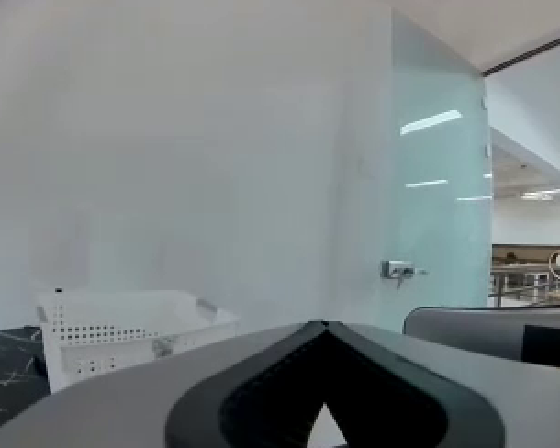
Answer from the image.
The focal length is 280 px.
* **the spot at pixel (270, 13) distance from lens:** 104.6 cm
* **proximity winner the spot at pixel (386, 52) vs the spot at pixel (74, 219):** The spot at pixel (74, 219)
* **estimated 3D distance, the spot at pixel (191, 59) to the spot at pixel (74, 219):** 72.4 cm
* **depth of the spot at pixel (243, 316):** 106.2 cm
* **direct distance the spot at pixel (537, 142)–the spot at pixel (243, 316):** 313.8 cm
* **more distant: the spot at pixel (191, 59) or the spot at pixel (537, 142):** The spot at pixel (537, 142)
* **the spot at pixel (270, 13) / the spot at pixel (386, 52) distance:** 59.5 cm
